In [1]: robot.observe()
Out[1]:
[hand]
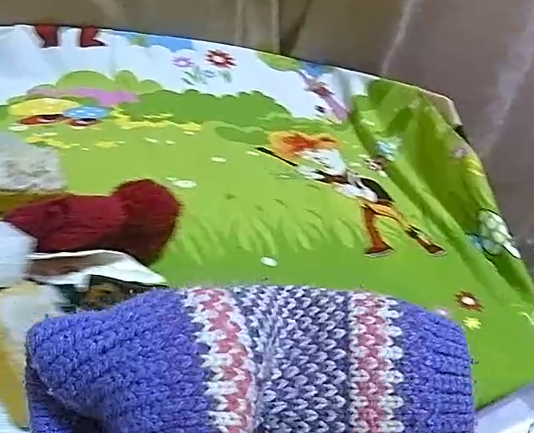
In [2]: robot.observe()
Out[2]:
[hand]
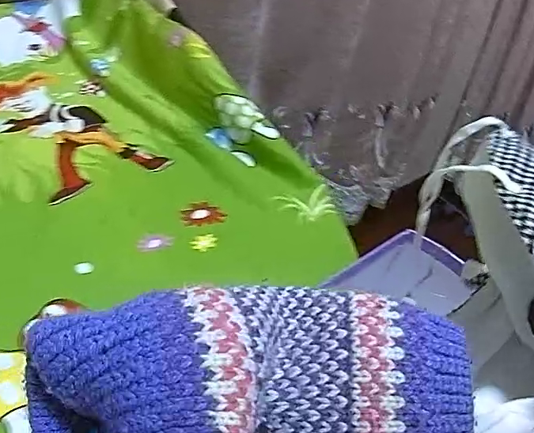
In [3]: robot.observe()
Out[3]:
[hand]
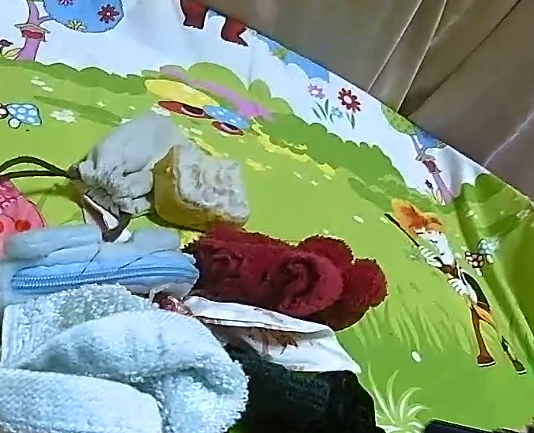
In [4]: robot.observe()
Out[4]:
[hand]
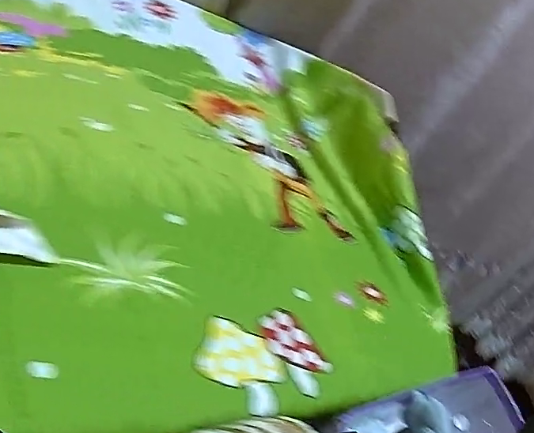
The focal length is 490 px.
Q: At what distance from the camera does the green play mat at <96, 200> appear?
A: approximately 34.5 cm
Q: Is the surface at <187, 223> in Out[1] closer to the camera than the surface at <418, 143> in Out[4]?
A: yes
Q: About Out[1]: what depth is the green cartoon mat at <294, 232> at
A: approximately 45.4 cm
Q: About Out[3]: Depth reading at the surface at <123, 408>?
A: approximately 9.3 cm
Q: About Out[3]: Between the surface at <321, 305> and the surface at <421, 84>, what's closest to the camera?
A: the surface at <321, 305>
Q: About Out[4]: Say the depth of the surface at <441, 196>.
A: approximately 103.8 cm
